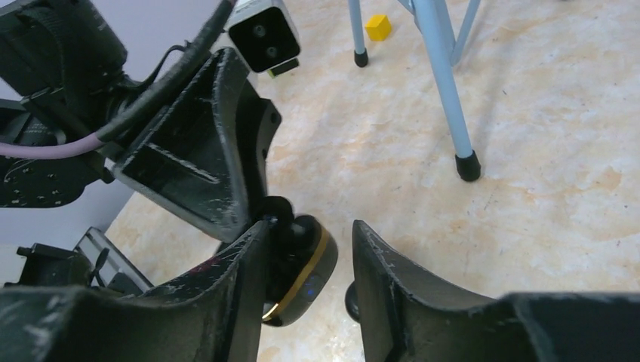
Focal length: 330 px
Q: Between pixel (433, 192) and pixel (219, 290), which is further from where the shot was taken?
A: pixel (433, 192)
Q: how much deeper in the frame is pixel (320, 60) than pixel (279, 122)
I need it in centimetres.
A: 29.2
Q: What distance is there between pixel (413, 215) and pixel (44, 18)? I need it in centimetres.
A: 30.3
